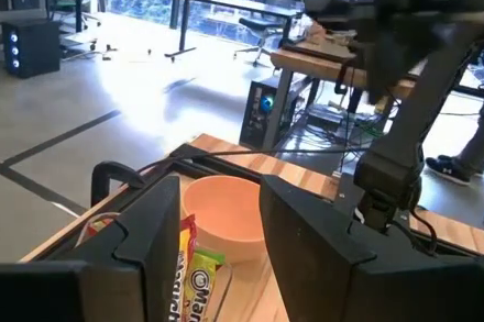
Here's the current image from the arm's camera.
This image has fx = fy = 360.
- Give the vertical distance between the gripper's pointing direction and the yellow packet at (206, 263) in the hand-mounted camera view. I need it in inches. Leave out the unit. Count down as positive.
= 7.9
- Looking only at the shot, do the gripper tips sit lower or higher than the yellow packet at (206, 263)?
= higher
